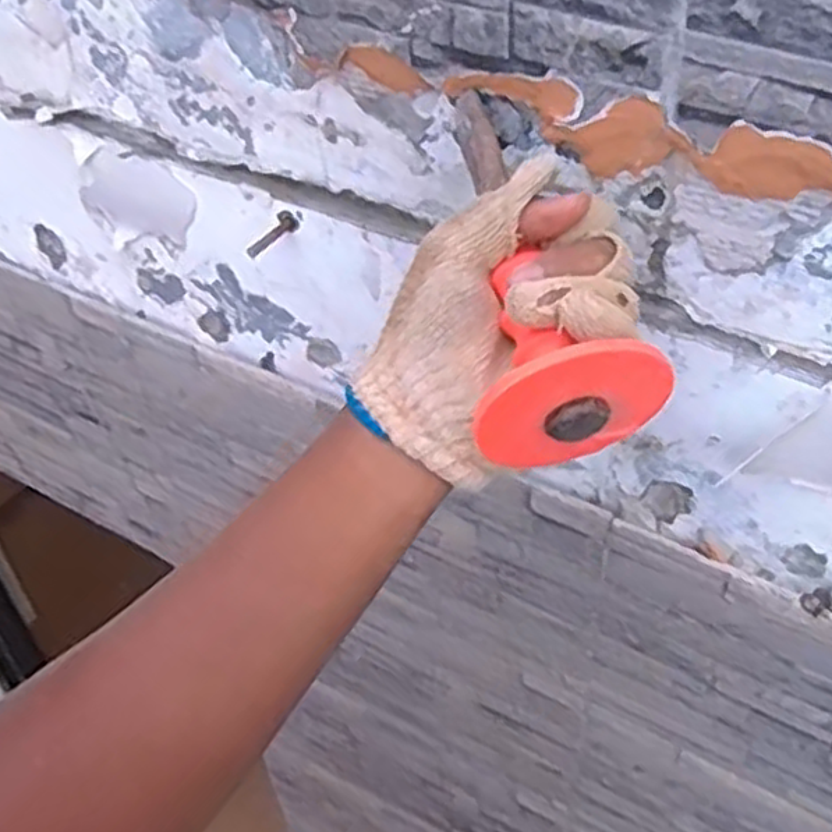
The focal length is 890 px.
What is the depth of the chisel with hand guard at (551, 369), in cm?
37.9
